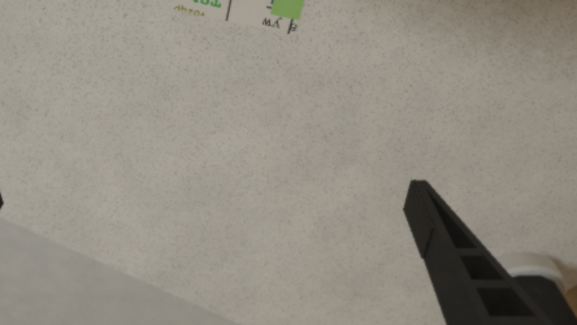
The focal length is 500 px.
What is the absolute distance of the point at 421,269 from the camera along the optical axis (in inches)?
19.71

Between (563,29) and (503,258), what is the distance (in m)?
0.23

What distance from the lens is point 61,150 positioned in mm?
392

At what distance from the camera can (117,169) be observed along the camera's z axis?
407mm

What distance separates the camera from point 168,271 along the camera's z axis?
48.5cm

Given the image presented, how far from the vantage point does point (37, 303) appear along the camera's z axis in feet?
5.31

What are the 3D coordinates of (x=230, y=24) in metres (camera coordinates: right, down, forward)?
(-0.040, -0.096, 0.336)

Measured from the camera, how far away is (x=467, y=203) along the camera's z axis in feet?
1.48

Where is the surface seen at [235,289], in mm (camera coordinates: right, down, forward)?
(-54, 128, 506)

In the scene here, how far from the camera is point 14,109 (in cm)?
36.6

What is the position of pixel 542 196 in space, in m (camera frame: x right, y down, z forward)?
(0.219, 0.029, 0.450)

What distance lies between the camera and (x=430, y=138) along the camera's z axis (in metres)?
0.41

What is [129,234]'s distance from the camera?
0.45 meters
